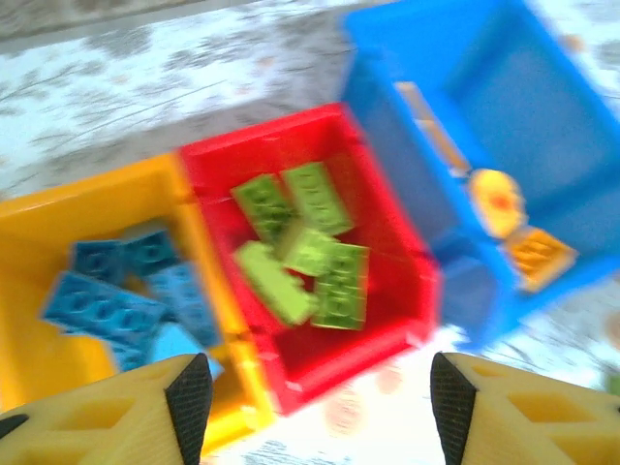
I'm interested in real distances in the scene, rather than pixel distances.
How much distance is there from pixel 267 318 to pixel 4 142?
0.256 metres

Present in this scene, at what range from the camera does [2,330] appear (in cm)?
19.0

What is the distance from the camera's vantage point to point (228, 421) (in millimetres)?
223

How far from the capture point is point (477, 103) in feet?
1.154

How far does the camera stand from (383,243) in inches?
10.67

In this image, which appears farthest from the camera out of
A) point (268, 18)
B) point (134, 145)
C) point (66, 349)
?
point (268, 18)

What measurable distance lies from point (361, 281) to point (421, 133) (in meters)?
0.115

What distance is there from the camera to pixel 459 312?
0.848ft

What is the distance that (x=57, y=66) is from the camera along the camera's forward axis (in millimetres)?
332

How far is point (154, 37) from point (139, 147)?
0.121m

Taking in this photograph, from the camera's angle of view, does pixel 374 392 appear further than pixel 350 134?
Yes

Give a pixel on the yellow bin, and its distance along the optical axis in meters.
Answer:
(39, 281), 0.241 meters

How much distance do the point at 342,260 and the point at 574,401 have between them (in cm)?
22.3

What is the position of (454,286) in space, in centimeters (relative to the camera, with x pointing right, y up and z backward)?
(9.5, -3.5, -25.1)

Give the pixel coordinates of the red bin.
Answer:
(329, 358)

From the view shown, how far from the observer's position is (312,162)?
1.044ft

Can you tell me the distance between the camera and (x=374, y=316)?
28.8 centimetres

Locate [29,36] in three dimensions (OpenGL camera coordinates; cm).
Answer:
(-26.0, 18.0, -34.3)

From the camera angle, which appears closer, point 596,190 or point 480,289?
point 480,289
